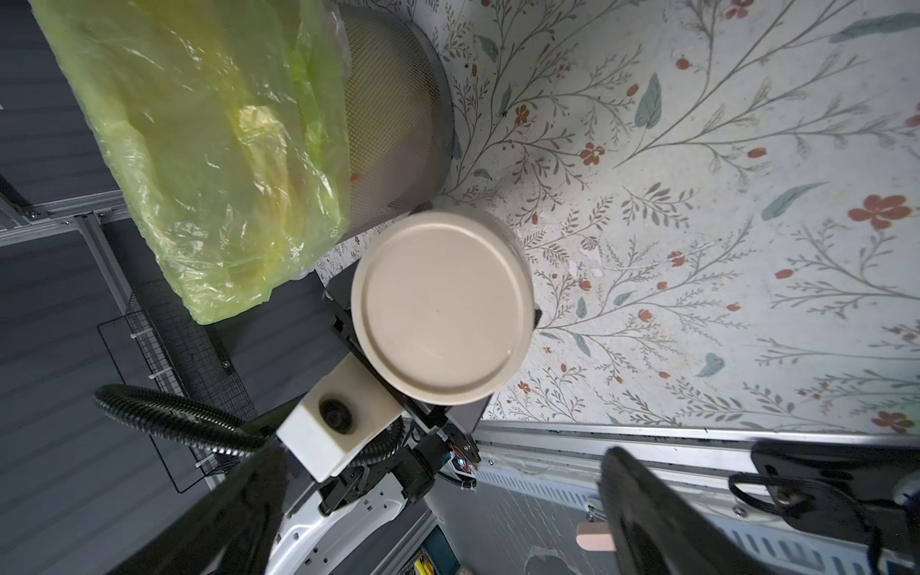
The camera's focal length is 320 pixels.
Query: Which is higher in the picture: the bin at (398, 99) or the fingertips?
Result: The bin at (398, 99).
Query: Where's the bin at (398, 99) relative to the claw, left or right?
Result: Left.
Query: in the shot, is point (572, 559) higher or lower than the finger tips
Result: Lower.
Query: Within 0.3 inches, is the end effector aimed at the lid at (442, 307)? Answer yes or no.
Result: No.
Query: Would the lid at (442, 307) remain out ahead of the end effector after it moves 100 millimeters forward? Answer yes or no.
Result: No.
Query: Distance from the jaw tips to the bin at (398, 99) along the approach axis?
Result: 289 millimeters.
